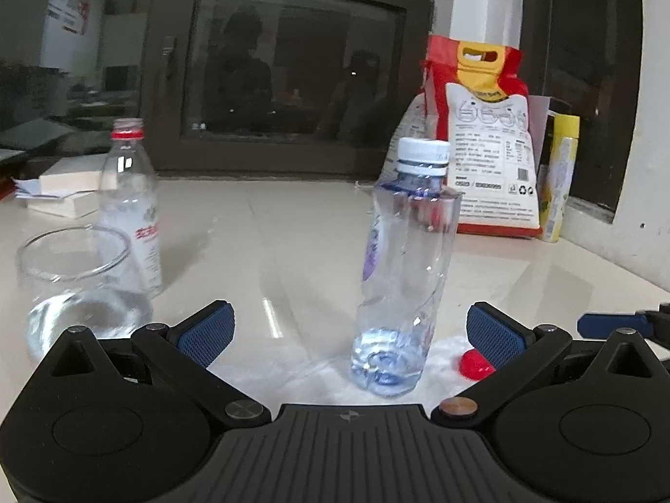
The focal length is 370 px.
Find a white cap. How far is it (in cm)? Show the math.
Position in the image: (424, 153)
Edge pixels: (397, 154), (449, 159)
Span in the image = sqrt((449 - 397)^2 + (159 - 154)^2) = 52 px
Actual span ≈ 3.2 cm
Depth = focal length * actual span / span in the image = 370 * 3.2 / 52 = 22.8 cm
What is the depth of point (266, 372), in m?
0.256
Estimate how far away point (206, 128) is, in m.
0.807
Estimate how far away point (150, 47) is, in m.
0.677
